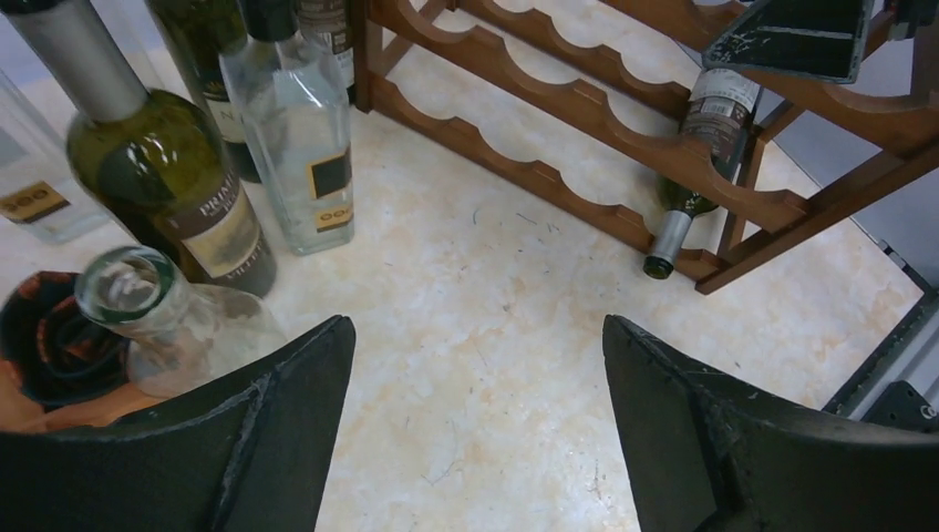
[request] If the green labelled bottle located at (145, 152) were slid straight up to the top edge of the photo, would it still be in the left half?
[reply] yes
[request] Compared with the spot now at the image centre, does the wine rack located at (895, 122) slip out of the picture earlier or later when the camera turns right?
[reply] later
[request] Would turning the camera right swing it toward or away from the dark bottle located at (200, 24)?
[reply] away from
